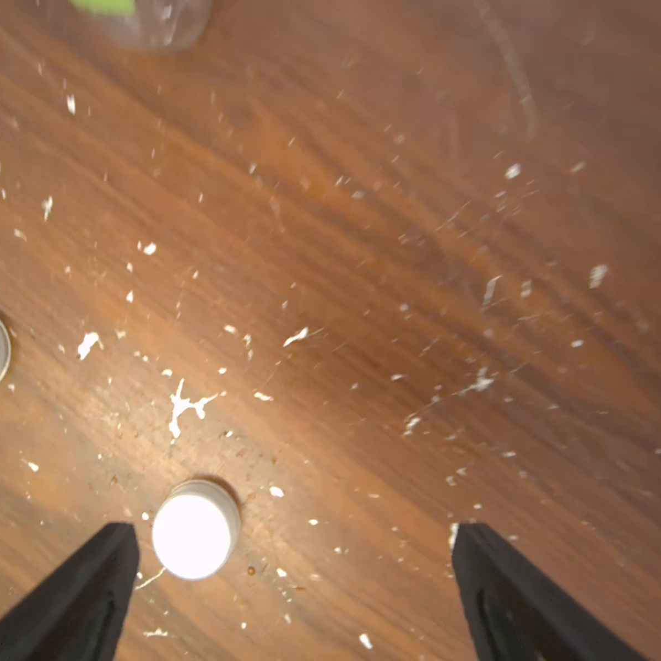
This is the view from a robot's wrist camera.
Do you know how wide the white bottle cap at (196, 519) is, in centimetres? Roughly is fine. Number only.
4
what depth is the white bottle cap at (196, 519) at
(in centimetres) Roughly is fine. Number only.
18
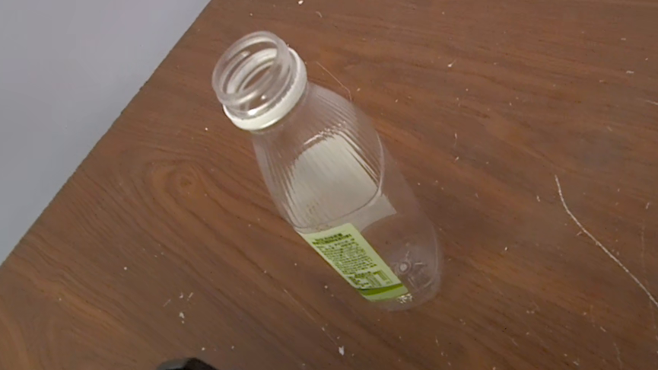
Do you know how wide the bottle at (340, 192) is, in centimetres? Roughly is fine. Number only.
6
what depth is the bottle at (340, 192) at
(in centimetres) Roughly is fine. Number only.
26
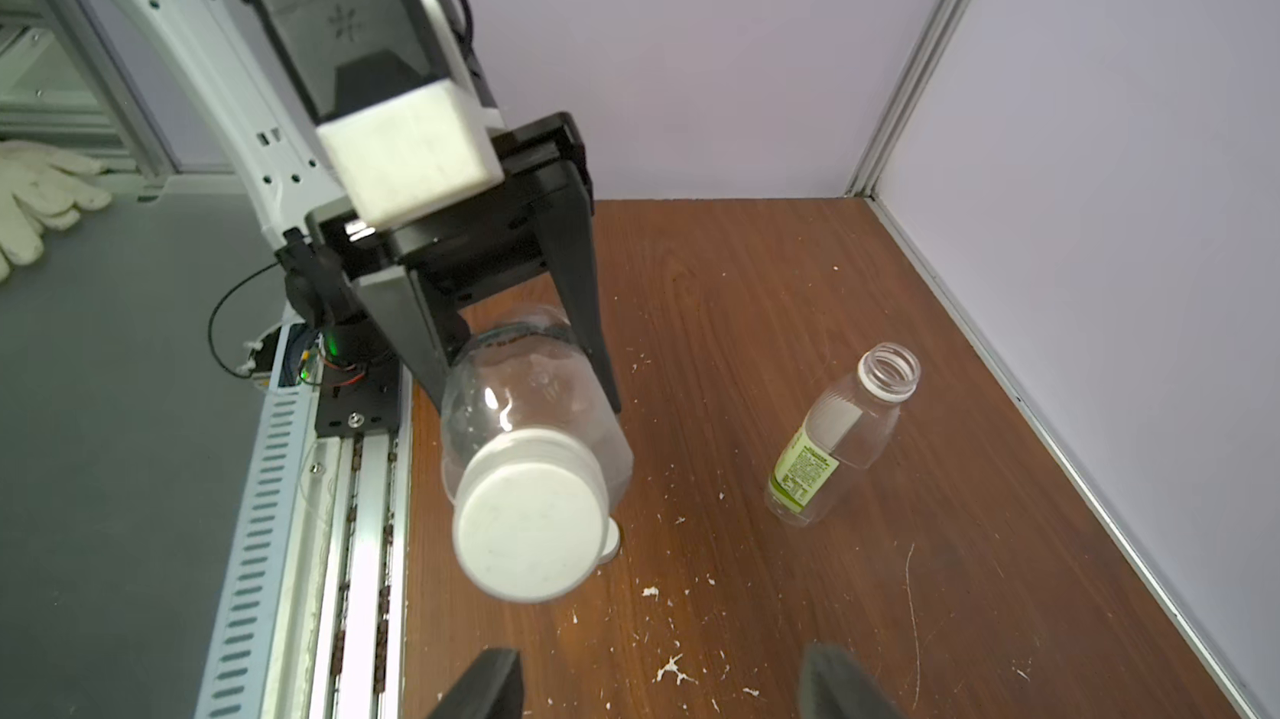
what depth is the white cap at (531, 520) at
(in centimetres) Roughly is fine. Number only.
13
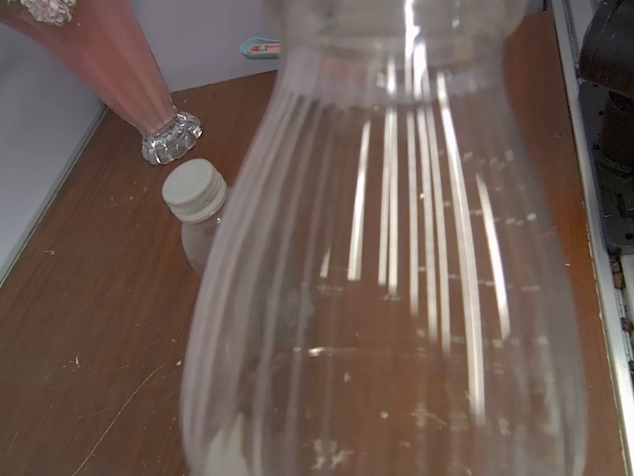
what depth is the white cap at (192, 190) at
(in centimetres) Roughly is fine. Number only.
29
